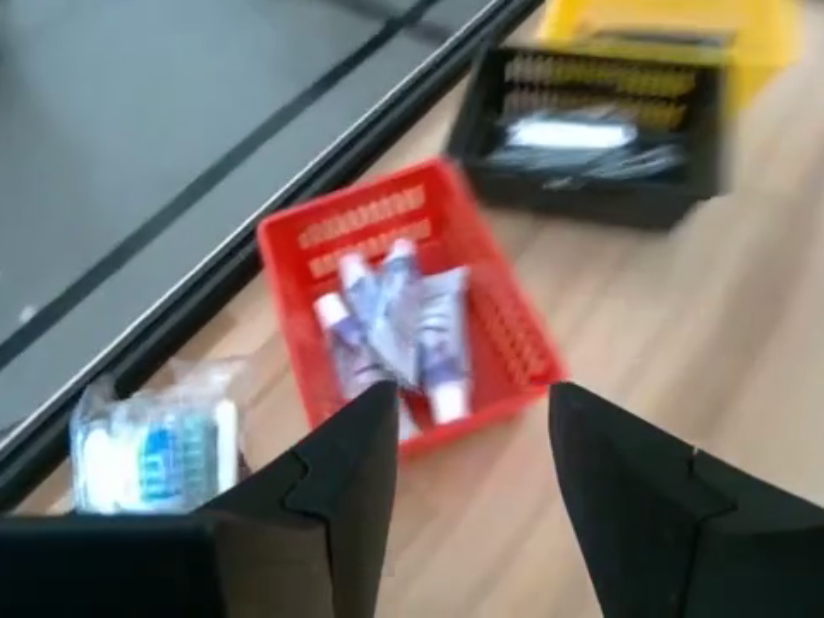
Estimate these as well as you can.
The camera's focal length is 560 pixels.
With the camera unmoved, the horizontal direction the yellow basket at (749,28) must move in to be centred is left.
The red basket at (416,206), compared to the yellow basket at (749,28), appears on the left side in the image.
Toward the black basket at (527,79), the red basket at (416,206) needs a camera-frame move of 74 millimetres to the right, 95 millimetres up and 46 millimetres forward.
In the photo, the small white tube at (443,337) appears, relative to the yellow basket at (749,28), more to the left.
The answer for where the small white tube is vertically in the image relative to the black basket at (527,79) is down.
